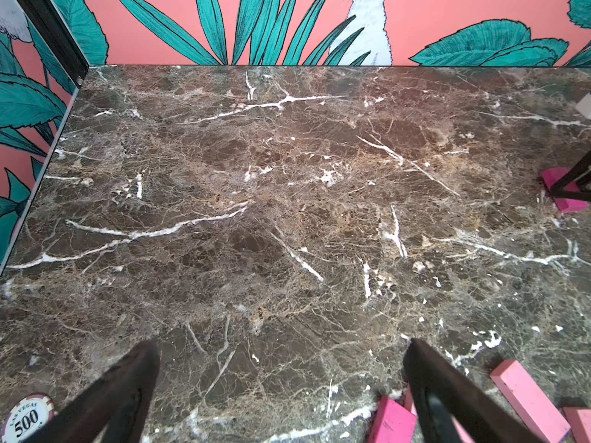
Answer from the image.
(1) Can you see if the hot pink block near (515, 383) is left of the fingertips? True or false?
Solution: False.
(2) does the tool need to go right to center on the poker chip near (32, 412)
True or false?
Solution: False.
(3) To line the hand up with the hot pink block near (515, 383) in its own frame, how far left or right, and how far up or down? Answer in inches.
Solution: right: 9, down: 7
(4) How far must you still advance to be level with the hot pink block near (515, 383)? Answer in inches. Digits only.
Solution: 4
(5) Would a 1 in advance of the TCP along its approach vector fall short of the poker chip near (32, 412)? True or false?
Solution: True.
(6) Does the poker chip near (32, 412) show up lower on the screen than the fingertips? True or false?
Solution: True.
